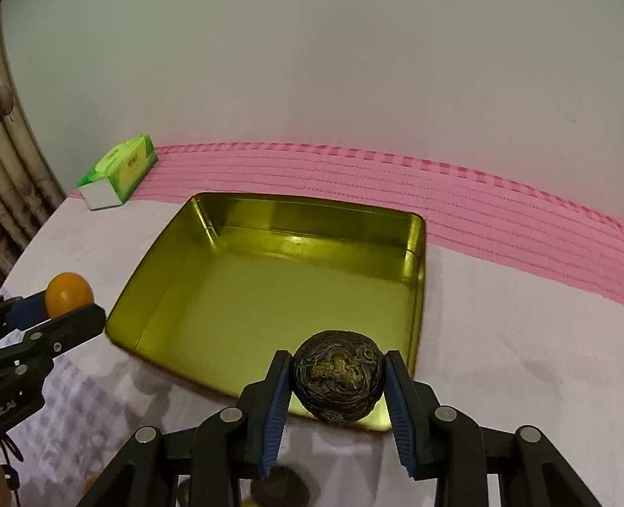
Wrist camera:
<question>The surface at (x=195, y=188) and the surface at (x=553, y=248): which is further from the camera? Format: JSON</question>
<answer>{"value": "surface at (x=195, y=188)"}</answer>
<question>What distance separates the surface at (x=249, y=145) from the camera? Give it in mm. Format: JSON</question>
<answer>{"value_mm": 449}</answer>
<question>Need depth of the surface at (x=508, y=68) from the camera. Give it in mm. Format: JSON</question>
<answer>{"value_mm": 236}</answer>
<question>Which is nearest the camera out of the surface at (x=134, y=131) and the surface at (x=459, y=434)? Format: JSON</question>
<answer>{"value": "surface at (x=459, y=434)"}</answer>
